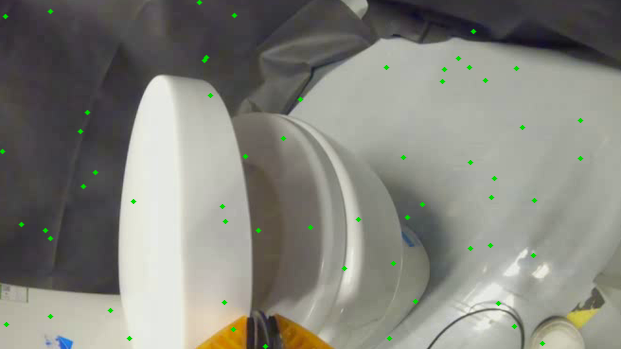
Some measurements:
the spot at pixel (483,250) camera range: 19.4 inches
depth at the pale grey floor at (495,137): 21.3 inches
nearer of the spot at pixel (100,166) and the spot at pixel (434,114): The spot at pixel (434,114)
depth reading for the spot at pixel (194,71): 33.0 inches
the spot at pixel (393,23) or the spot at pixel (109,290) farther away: The spot at pixel (109,290)
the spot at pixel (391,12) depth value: 30.8 inches
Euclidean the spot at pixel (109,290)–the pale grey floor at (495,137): 54.7 inches
